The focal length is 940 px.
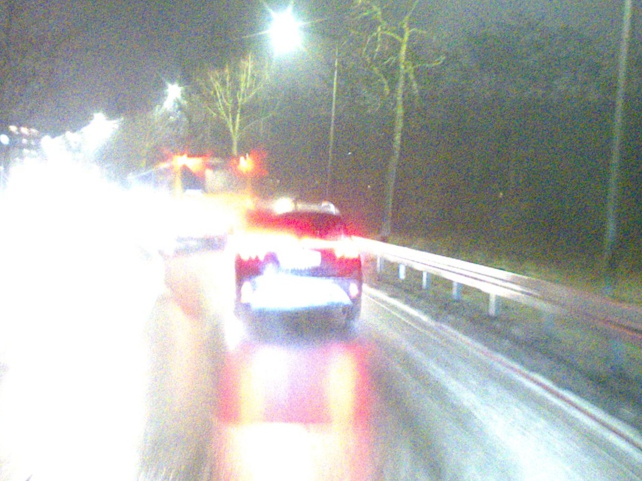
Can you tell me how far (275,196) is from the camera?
448 inches

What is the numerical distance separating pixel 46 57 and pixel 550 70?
25.2 metres

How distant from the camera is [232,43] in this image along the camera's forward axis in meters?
46.2

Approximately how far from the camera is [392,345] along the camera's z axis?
11.0m

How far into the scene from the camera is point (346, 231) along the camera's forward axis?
37.7 feet

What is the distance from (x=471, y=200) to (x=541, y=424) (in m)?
40.9

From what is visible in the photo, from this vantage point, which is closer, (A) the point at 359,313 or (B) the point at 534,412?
(B) the point at 534,412

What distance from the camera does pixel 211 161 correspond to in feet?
99.5

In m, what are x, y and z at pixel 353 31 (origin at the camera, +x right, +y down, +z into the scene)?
(0.79, -4.86, 22.71)

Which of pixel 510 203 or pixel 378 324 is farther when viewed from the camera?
pixel 510 203

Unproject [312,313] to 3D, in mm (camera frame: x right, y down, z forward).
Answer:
(-100, 849, 11480)

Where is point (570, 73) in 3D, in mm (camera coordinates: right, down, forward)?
(12006, -7676, 44869)

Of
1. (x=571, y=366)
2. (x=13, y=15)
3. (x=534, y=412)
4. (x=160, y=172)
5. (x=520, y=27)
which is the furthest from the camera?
(x=520, y=27)

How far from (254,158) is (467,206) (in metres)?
20.8

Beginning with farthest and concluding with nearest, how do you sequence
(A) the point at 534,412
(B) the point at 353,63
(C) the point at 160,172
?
(C) the point at 160,172 → (B) the point at 353,63 → (A) the point at 534,412

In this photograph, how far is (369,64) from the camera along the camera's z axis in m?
24.0

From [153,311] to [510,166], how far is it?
36443mm

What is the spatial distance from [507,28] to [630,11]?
31559mm

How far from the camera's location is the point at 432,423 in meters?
7.02

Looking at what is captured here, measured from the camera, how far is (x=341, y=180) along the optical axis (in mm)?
11444

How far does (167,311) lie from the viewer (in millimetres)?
14098

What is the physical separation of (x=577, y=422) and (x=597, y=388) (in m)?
1.07

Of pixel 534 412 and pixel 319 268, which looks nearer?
pixel 534 412
